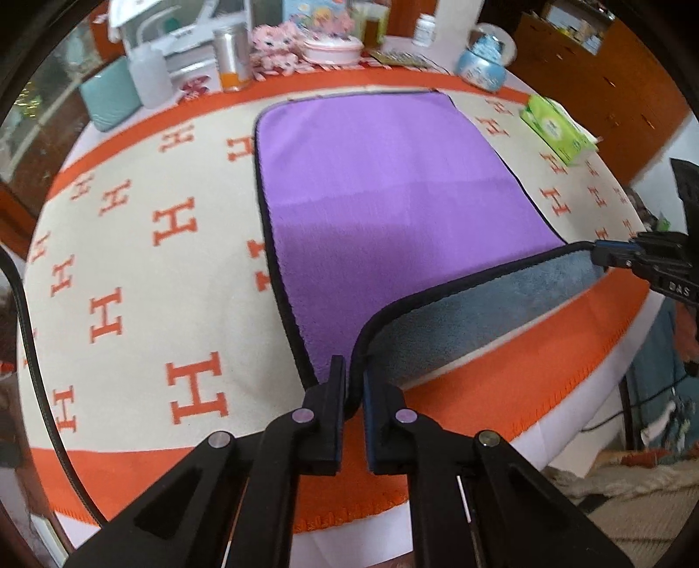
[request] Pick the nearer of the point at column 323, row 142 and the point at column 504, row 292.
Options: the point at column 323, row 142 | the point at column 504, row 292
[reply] the point at column 504, row 292
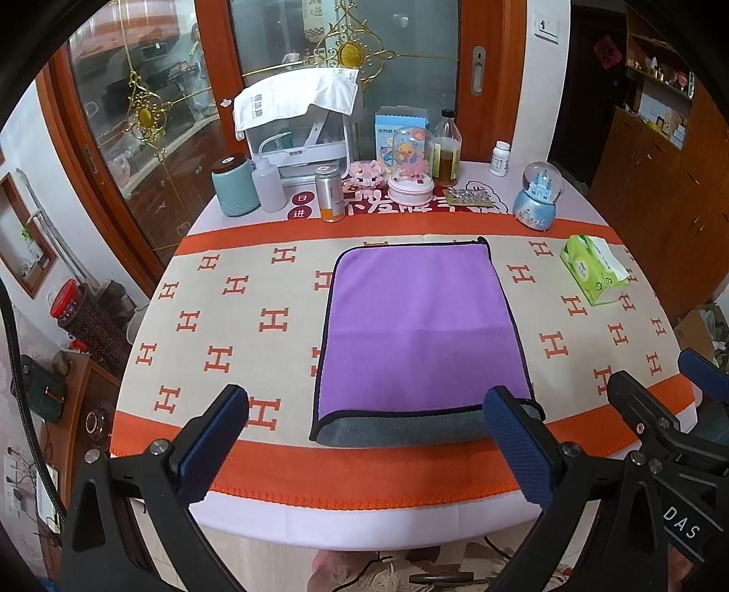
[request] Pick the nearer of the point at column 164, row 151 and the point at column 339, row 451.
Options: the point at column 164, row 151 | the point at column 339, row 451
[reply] the point at column 339, row 451
